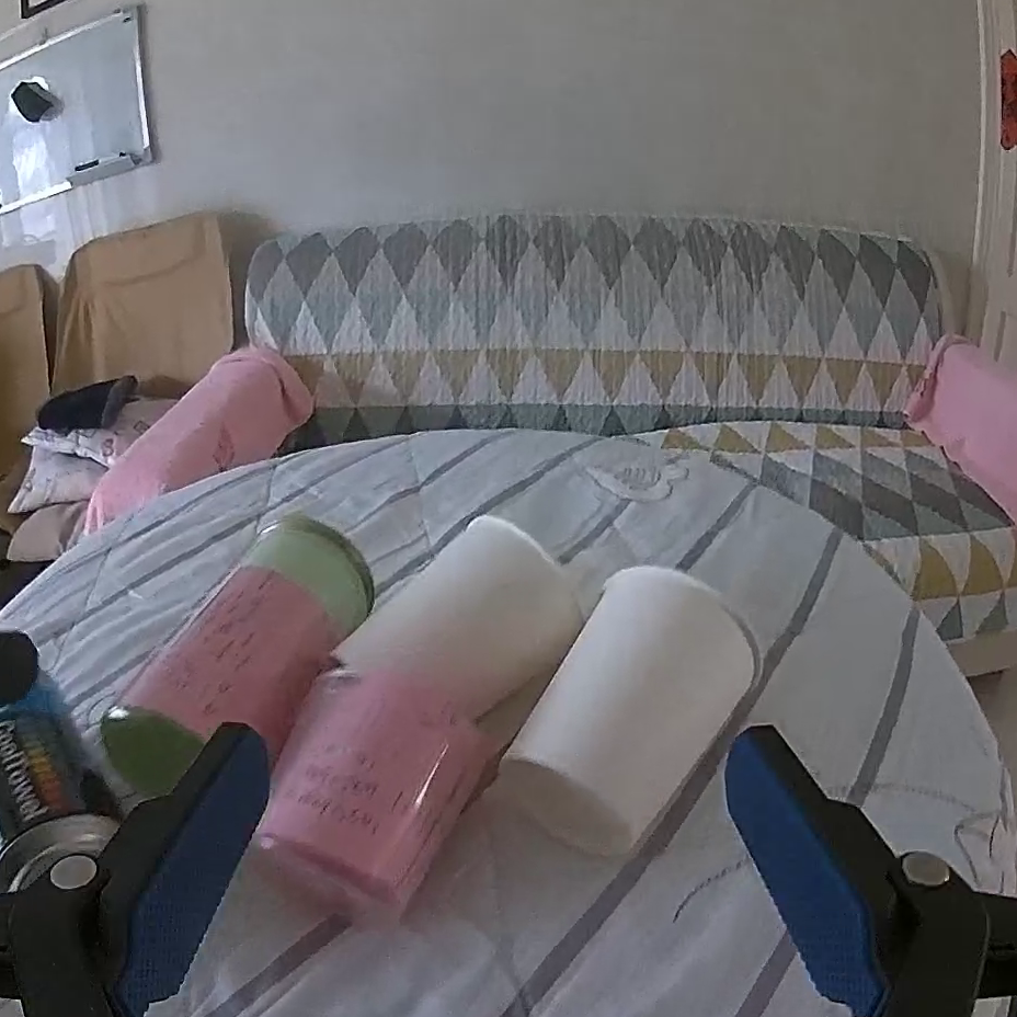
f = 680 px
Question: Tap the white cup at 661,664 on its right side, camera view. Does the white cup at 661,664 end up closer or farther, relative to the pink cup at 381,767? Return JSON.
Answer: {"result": "closer"}

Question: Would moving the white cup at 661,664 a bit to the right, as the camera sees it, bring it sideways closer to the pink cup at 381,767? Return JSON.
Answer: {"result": "no"}

